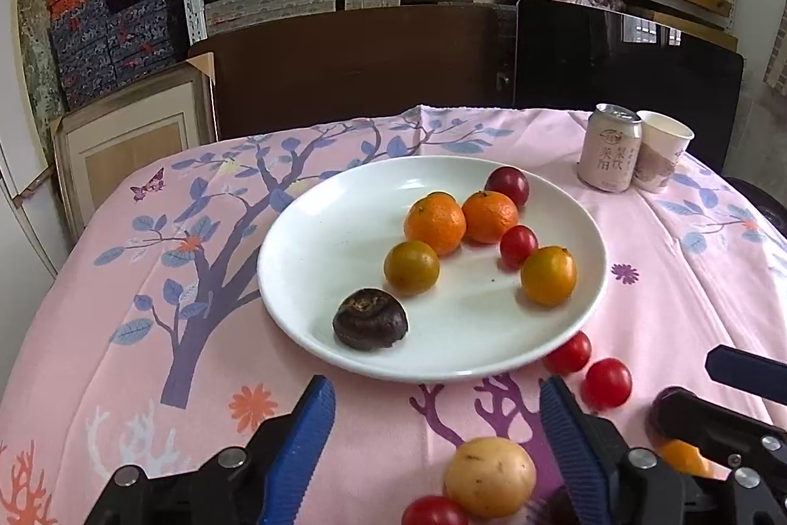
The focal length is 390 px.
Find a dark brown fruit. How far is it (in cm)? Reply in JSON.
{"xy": [370, 318], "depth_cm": 22.0}
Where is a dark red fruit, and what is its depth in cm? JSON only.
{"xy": [507, 185], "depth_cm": 31.4}
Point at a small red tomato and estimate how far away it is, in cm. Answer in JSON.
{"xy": [518, 245], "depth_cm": 26.8}
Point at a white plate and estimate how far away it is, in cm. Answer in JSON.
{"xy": [316, 275], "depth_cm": 27.9}
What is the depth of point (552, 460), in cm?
19.0
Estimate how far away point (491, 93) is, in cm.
104.2
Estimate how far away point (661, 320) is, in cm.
26.3
